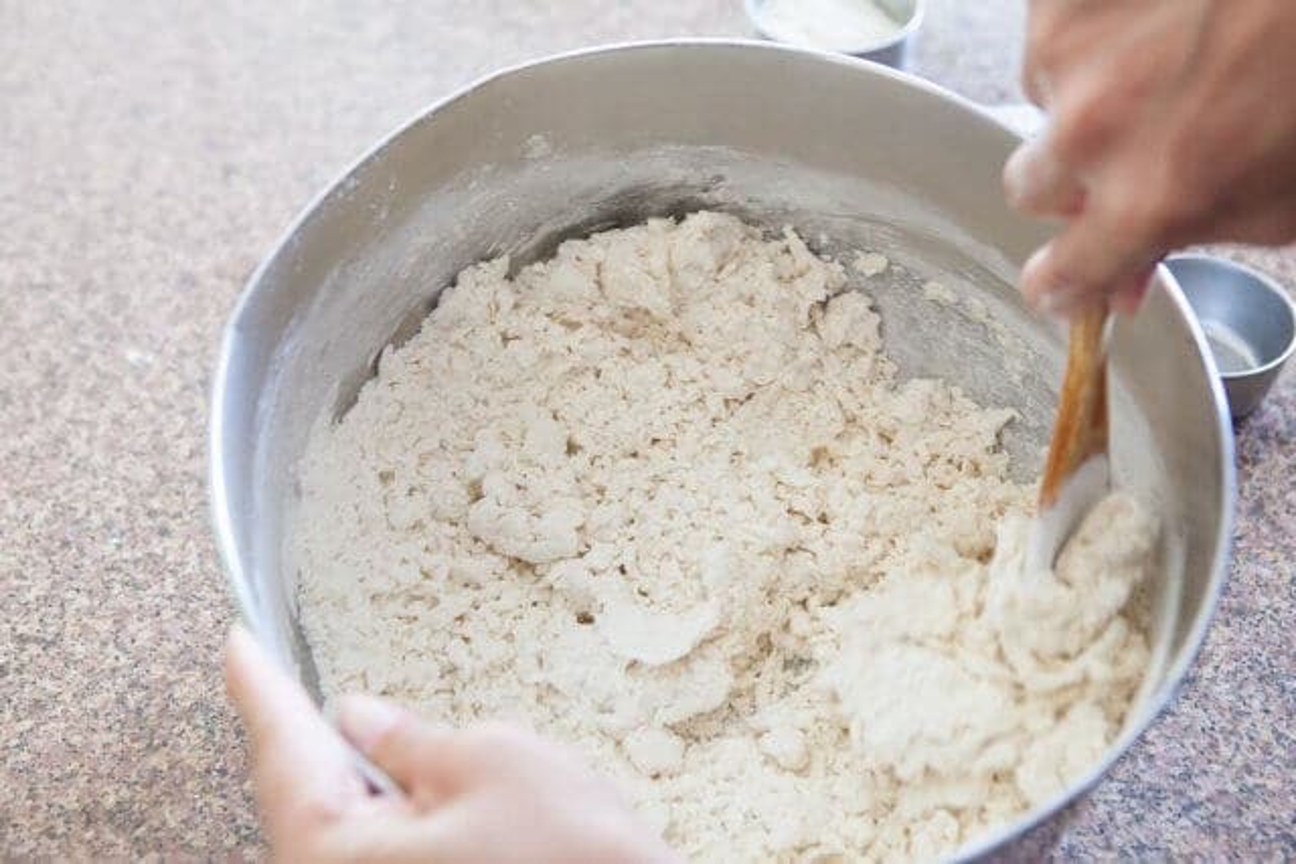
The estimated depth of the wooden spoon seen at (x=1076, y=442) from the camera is 61.1 centimetres.
